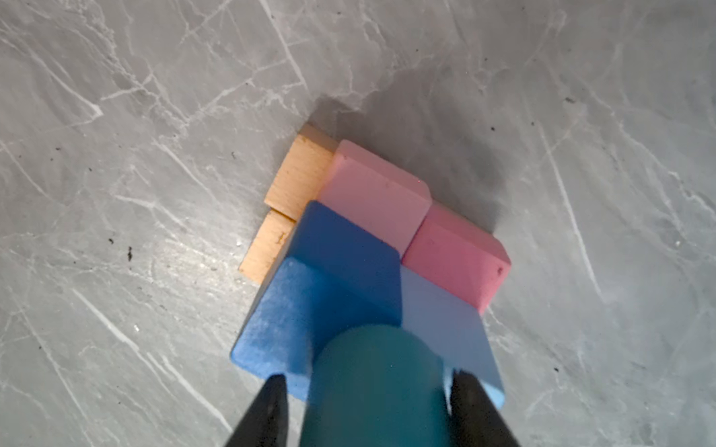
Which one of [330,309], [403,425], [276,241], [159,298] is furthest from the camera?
[159,298]

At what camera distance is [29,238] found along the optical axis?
171mm

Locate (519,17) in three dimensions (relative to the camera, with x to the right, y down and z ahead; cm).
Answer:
(5.0, -6.0, 13.1)

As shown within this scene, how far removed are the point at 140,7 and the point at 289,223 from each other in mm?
79

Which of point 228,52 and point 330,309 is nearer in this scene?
point 330,309

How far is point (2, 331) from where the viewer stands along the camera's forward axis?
18.8cm

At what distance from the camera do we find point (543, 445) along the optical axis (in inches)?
7.72

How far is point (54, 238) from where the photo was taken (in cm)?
17.1

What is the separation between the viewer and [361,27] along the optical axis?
0.135 meters

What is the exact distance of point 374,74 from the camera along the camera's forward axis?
14.1 centimetres

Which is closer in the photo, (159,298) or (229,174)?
(229,174)

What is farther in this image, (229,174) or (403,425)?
(229,174)

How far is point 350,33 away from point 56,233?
0.126 meters

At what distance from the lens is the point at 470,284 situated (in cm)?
13.4

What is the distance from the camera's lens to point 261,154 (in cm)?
15.4

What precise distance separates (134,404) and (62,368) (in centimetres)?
3.1

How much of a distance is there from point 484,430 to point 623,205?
108 mm

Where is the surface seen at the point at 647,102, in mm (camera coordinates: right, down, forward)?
(94, -37, 140)

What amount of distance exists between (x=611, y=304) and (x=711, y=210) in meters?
0.045

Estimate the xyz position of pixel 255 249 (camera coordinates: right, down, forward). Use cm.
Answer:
(-3.3, 0.6, 15.2)

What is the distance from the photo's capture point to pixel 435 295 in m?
0.129

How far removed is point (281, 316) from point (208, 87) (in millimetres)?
80

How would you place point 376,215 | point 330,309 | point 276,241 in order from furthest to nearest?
1. point 276,241
2. point 376,215
3. point 330,309
